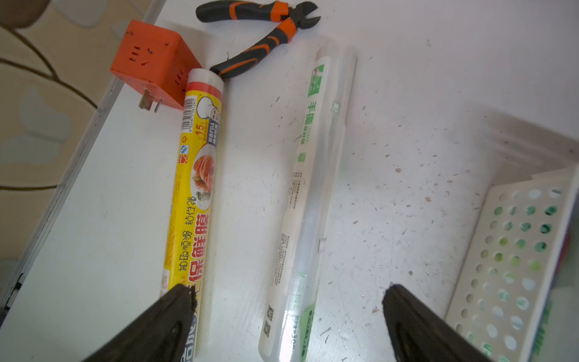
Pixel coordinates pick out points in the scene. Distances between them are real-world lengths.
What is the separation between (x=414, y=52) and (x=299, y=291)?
0.30 m

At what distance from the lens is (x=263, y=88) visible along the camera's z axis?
0.853 feet

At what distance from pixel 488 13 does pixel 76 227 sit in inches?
22.74

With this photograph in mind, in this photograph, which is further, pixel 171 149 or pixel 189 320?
pixel 171 149

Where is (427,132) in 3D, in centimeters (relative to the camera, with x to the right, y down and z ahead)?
(16.6, -5.3, 24.2)

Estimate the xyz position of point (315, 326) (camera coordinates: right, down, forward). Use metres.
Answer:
(0.029, 0.152, 0.223)

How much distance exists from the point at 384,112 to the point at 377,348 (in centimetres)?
25.1

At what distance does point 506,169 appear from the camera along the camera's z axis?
9.13 inches

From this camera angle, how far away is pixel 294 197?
0.20m

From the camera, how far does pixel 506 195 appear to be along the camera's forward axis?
0.20m

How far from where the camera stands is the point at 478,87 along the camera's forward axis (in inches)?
9.67

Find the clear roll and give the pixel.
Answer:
[313,175]

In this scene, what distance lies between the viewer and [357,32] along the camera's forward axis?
26.3 centimetres

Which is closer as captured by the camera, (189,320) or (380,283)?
(189,320)

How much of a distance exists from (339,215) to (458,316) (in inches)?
5.73

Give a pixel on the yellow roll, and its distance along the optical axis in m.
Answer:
(194, 188), 0.211 m

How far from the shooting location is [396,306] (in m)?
0.09

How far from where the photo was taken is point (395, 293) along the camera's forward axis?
0.09m
